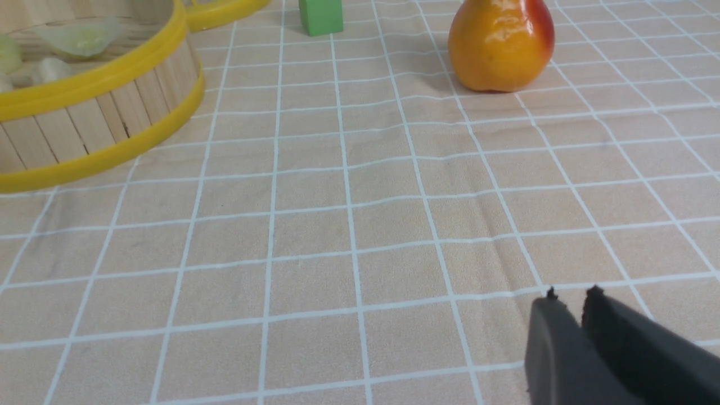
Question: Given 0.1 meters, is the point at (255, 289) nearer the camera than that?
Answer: No.

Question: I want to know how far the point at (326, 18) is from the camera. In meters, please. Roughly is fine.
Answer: 0.50 meters.

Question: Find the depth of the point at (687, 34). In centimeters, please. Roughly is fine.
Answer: 48 centimeters.

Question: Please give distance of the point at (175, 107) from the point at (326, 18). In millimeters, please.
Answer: 190 millimeters.

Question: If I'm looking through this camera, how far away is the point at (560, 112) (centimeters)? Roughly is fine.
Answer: 39 centimeters.

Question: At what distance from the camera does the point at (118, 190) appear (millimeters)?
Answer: 339 millimeters.

